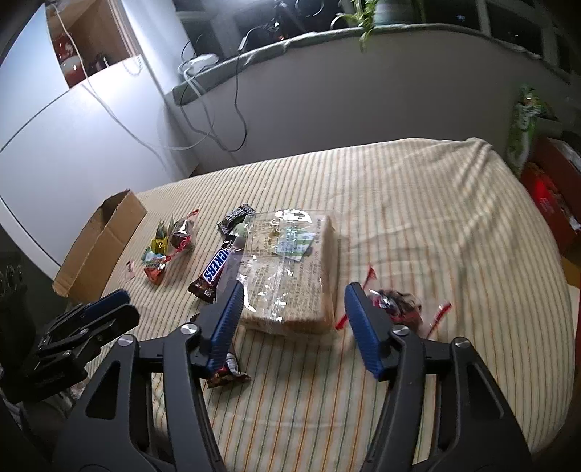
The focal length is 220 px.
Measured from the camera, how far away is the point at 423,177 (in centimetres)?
23.5

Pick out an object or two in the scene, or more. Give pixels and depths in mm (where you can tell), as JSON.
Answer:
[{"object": "red box", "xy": [548, 189]}, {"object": "wrapped bread pack", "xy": [290, 268], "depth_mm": 174}, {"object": "green bag", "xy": [523, 120]}, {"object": "red-wrapped dark snack", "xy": [395, 307], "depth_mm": 125}]

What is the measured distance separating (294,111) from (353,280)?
57.2 cm

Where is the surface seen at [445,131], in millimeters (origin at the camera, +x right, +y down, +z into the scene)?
(477, -304, 526)

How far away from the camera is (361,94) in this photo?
517 mm

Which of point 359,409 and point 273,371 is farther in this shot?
point 273,371

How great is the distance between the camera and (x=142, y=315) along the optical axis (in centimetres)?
22.3

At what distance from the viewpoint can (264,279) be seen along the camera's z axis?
17.4 cm

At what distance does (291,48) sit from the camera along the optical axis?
0.45 meters

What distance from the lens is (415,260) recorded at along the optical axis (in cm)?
17.4

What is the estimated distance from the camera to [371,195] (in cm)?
24.2

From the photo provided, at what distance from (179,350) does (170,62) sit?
0.95 m

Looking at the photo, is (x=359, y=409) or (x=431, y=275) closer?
(x=359, y=409)

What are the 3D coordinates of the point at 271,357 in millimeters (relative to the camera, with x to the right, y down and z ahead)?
(-16, 102, 156)

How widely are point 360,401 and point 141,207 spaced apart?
1.579 feet

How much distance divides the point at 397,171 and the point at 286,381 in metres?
0.26

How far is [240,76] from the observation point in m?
0.53

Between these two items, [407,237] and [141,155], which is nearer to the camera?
[407,237]
